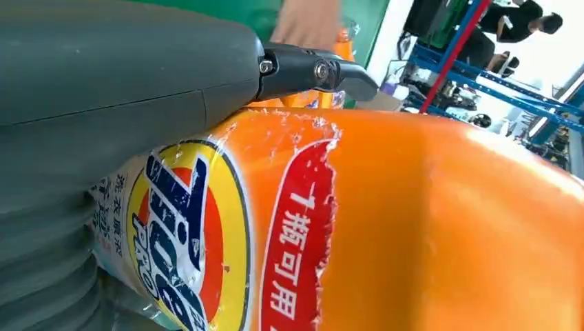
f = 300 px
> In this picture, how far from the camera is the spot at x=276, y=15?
About 43.1 cm
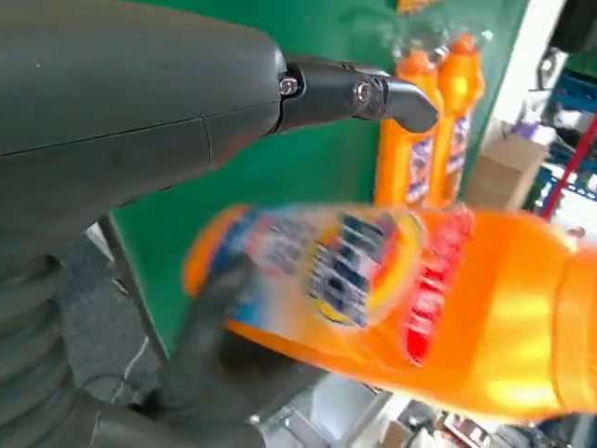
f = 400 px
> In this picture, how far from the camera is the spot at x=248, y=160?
About 37.6 cm
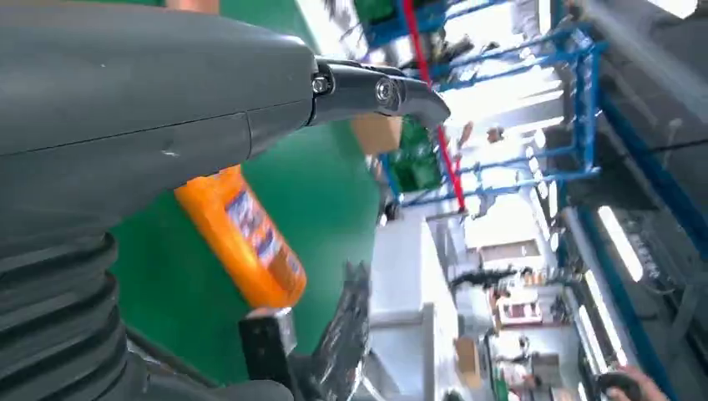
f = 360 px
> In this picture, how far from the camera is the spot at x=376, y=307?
About 161.9 cm
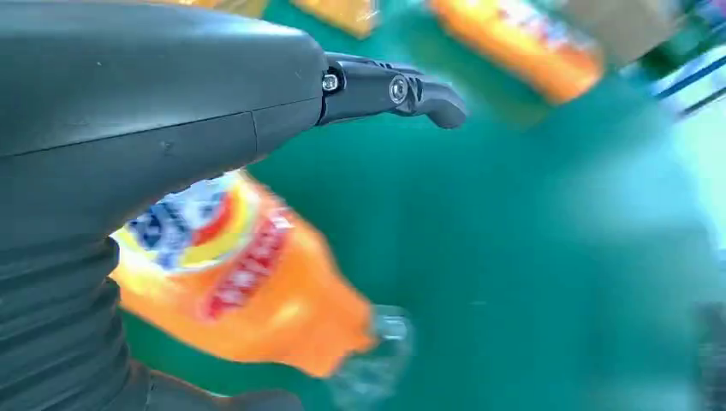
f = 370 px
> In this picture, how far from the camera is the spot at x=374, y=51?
About 38.6 cm
